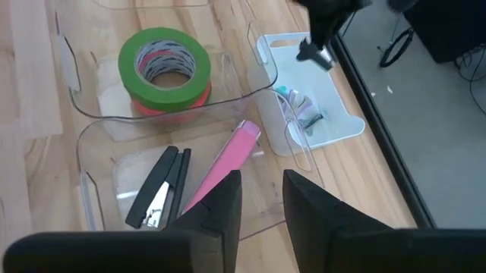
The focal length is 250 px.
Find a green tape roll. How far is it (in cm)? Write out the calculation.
Position in the image: (161, 50)
Endpoints: (119, 69), (210, 69)
Size in pixels = 210 − 119 = 91 px
Physical size ≈ 11.9 cm
Distance = focal length × physical size ÷ size in pixels = 250 × 11.9 ÷ 91 = 32.7 cm
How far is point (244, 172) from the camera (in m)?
0.391
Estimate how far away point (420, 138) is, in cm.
180.9
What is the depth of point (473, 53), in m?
2.287
